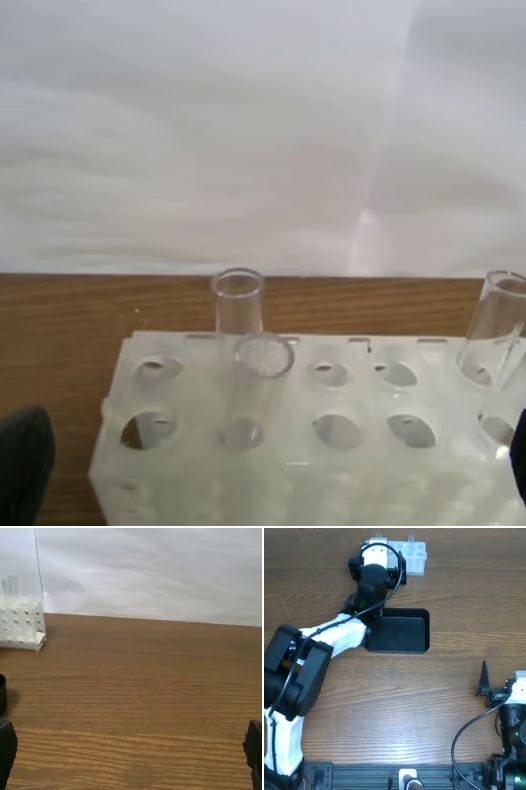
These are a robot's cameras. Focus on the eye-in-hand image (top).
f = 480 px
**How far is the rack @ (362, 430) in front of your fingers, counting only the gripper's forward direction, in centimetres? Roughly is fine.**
approximately 5 centimetres

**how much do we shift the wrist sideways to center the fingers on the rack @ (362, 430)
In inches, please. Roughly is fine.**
right 1 inch

